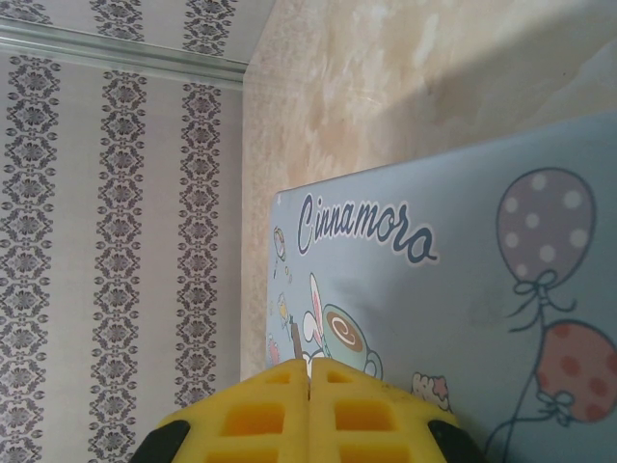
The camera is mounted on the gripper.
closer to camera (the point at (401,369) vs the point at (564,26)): The point at (401,369).
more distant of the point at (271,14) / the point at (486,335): The point at (271,14).
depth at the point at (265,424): 7.3 cm.
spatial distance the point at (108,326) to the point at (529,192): 70.0 cm.
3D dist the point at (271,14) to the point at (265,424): 55.2 cm.
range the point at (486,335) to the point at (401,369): 2.7 cm.
